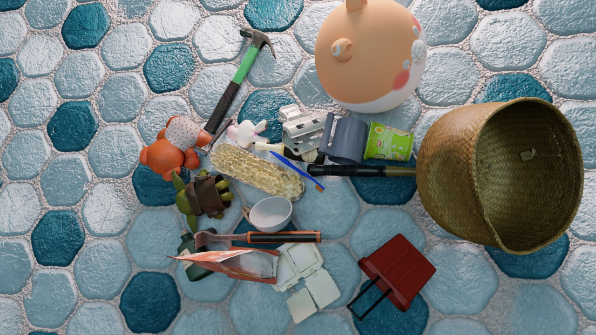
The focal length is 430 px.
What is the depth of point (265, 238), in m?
1.012
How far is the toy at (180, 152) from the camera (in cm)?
116.0
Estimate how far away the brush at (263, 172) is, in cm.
110.8
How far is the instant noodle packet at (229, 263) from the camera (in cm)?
97.4
